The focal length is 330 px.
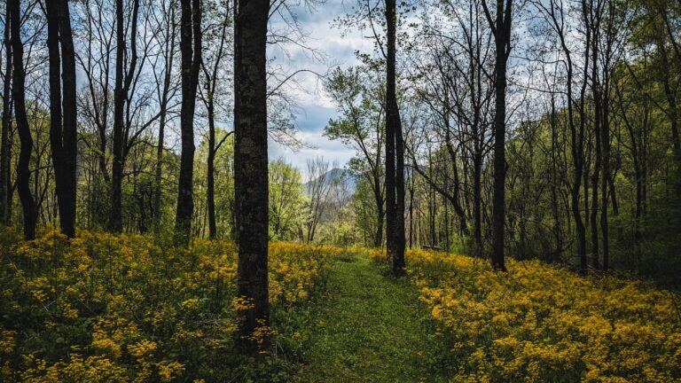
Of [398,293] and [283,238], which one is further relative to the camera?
[283,238]

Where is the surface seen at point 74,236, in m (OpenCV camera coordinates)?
(-7.13, 1.20, 8.83)

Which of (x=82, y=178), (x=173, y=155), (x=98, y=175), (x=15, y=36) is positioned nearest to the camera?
(x=15, y=36)

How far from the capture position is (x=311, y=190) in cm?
6225

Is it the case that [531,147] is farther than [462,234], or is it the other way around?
[531,147]

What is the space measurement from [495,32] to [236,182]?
11.5 metres

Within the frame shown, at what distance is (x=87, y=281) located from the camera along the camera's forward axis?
557 cm

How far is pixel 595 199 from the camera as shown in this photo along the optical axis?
14812 mm

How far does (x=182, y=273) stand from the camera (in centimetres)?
695

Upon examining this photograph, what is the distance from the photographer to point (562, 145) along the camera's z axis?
27.9m

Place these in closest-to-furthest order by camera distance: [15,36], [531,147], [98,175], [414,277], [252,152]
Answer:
[252,152] → [15,36] → [414,277] → [98,175] → [531,147]

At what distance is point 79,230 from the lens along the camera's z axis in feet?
32.2

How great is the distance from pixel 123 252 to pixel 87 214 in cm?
717

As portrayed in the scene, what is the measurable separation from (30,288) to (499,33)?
15.8 metres

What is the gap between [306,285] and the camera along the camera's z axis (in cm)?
888

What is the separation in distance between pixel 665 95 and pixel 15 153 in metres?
36.9

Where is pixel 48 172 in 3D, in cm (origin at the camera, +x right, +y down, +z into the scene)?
(-2291, -150, 2580)

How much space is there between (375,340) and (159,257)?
17.1ft

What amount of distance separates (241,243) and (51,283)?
3253mm

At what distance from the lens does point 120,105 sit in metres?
14.9

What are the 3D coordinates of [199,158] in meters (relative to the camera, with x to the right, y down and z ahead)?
(-17.29, -4.07, 40.22)

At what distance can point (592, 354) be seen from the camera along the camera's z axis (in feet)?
17.3
